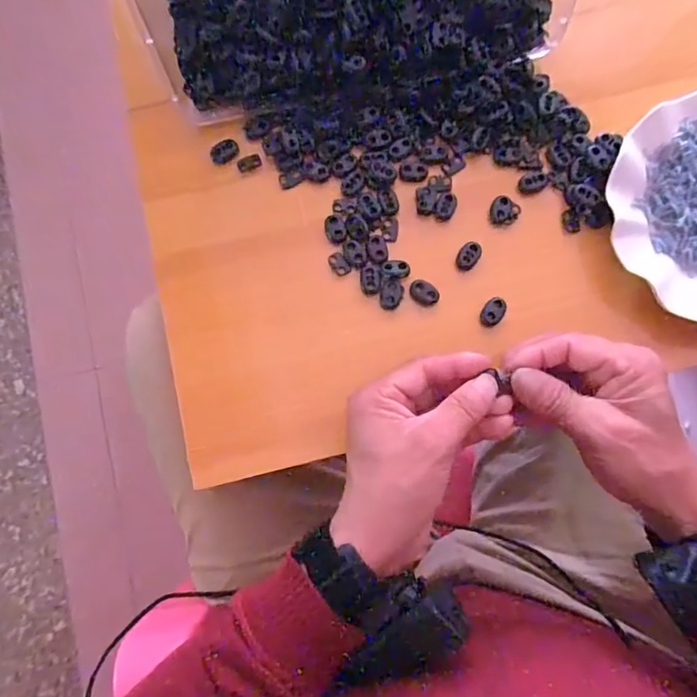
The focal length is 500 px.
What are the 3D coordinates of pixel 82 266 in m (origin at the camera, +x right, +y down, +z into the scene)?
(-0.467, -0.144, 0.885)

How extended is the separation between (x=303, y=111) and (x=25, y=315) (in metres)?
0.762

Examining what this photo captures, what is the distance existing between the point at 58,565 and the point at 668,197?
0.954 m

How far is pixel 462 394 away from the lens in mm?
296

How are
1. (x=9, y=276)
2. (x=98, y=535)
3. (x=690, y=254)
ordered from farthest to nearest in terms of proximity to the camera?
1. (x=9, y=276)
2. (x=98, y=535)
3. (x=690, y=254)

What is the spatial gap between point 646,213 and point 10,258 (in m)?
1.014

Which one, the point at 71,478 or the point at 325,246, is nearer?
the point at 325,246

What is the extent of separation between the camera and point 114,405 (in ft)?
2.855

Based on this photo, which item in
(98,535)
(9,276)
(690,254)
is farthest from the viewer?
(9,276)

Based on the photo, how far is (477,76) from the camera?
1.231 feet

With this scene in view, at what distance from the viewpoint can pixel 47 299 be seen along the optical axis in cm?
89.6

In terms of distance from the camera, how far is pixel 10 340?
88.9cm

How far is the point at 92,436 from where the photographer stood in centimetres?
85.4

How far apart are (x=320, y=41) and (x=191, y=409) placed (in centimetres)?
28.0

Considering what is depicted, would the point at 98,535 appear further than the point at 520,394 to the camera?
Yes

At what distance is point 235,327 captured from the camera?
368mm

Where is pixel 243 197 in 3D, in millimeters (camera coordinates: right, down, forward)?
(-80, -116, 386)

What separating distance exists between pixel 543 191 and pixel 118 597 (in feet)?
2.851

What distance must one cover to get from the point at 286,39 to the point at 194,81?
0.074 meters

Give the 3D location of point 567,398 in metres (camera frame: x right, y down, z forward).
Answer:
(0.129, 0.030, 0.297)

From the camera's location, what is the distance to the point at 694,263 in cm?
36.4

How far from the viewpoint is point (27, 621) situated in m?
0.799

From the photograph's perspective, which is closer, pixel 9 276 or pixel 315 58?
pixel 315 58
